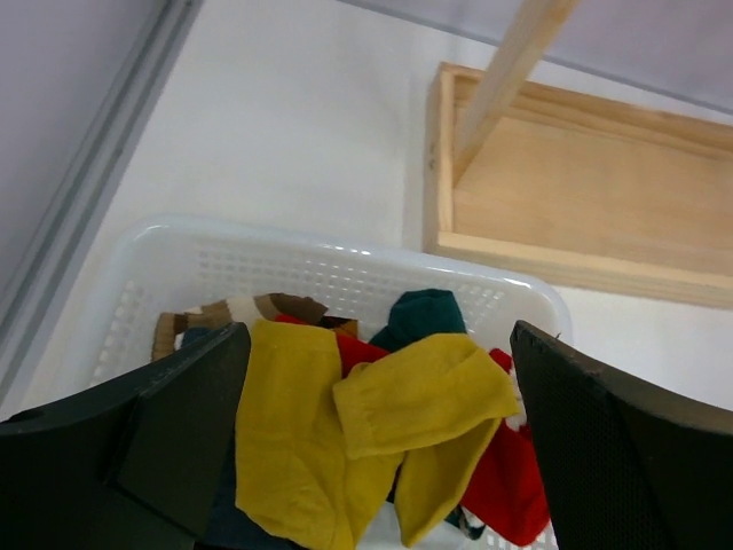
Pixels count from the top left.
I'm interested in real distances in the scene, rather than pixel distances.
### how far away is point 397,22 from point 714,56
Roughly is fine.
The 3D distance between point 714,56 and point 397,22 comes to 44 cm.

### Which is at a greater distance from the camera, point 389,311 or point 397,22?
Depth comparison of point 389,311 and point 397,22: the farther is point 397,22.

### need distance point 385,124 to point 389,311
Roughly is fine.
Point 389,311 lies at a distance from point 385,124 of about 26 cm.

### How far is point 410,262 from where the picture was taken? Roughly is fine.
The distance between the lens and point 410,262 is 35 cm.

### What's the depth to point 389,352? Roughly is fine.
The estimated depth of point 389,352 from the camera is 36 cm.

